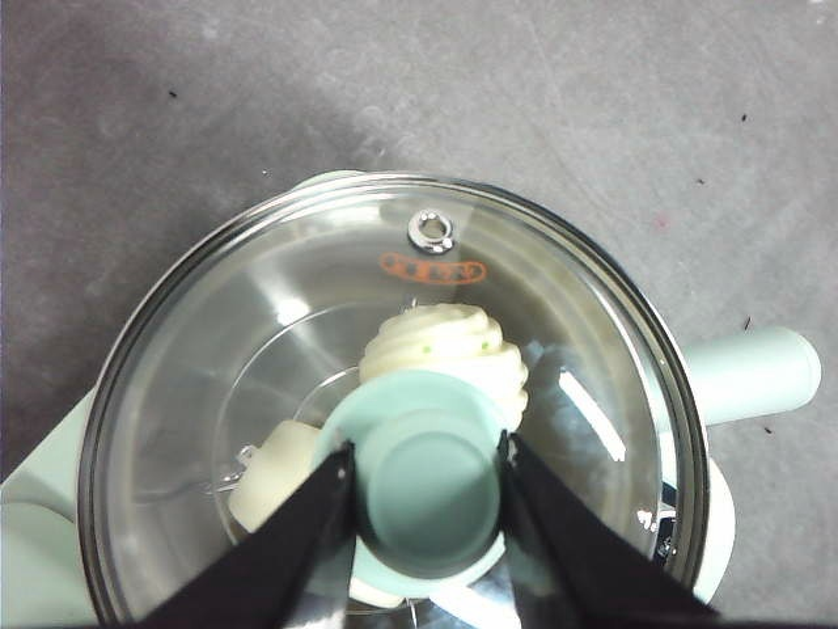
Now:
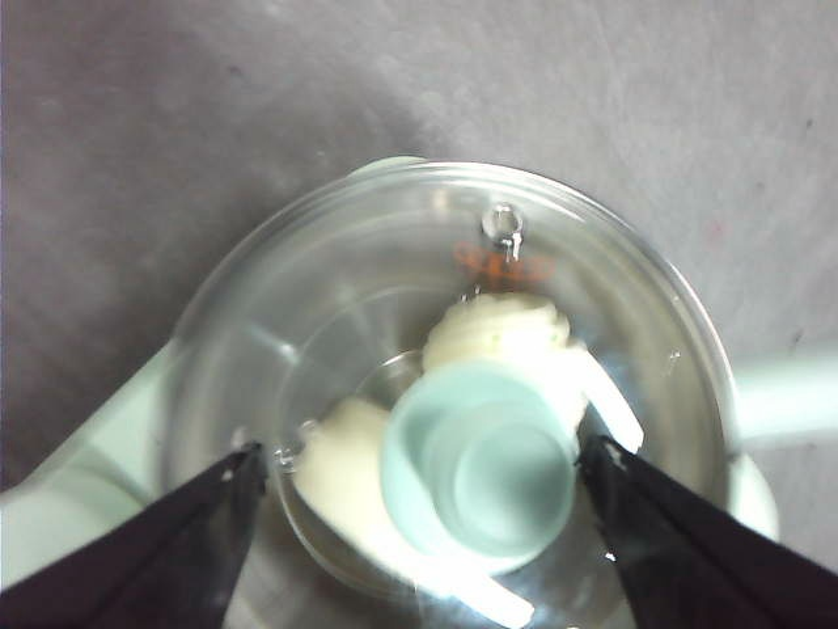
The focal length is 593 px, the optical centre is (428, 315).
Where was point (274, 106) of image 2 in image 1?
[215, 128]
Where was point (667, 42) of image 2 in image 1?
[601, 46]
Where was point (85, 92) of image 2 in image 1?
[23, 124]
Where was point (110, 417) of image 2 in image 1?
[58, 449]
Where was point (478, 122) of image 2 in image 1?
[421, 134]
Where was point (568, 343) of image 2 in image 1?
[502, 348]
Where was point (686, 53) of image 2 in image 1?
[620, 56]
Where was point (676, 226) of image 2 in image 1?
[620, 224]
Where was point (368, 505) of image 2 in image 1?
hidden
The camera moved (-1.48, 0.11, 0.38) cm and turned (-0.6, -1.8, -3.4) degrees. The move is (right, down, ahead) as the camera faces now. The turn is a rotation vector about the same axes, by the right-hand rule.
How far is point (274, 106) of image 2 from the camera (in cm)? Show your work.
In image 1: (215, 128)
Lens distortion: small
Corrected for the turn = (215, 128) rotated by (0.6, 1.8, 3.4) degrees = (247, 111)
Disparity in x = 247 - 274 = -27 px
Pixels from centre = 247 - 428 = -181 px
Depth = (focal length * move right - pixels from centre * move ahead) / disparity = (593 * (-1.48) - (-181) * 0.38) / (-27) = (-877.64 - (-68.78)) / (-27) = -808.86 / (-27) = 30.0 cm
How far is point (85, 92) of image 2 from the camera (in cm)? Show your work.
In image 1: (23, 124)
Lens distortion: small
Corrected for the turn = (23, 124) rotated by (0.6, 1.8, 3.4) degrees = (60, 98)
Disparity in x = 60 - 85 = -25 px
Pixels from centre = 60 - 428 = -368 px
Depth = (focal length * move right - pixels from centre * move ahead) / disparity = (593 * (-1.48) - (-368) * 0.38) / (-25) = (-877.64 - (-139.84)) / (-25) = -737.8 / (-25) = 29.5 cm
